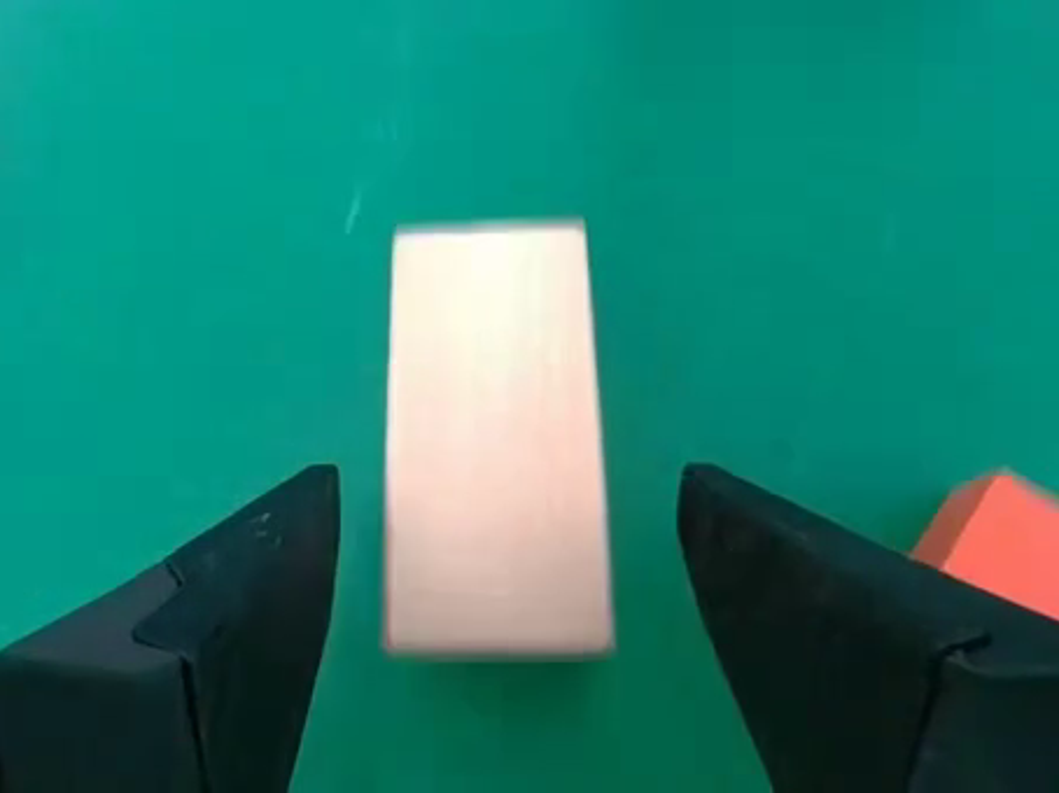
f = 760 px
How wide is the salmon block @ (x=498, y=539) from the gripper's point of view? Tell me briefly.
Maybe 2.9cm.

Work out how long the salmon block @ (x=498, y=539) is. Tell me briefly.
I'd put the salmon block @ (x=498, y=539) at 6.1cm.

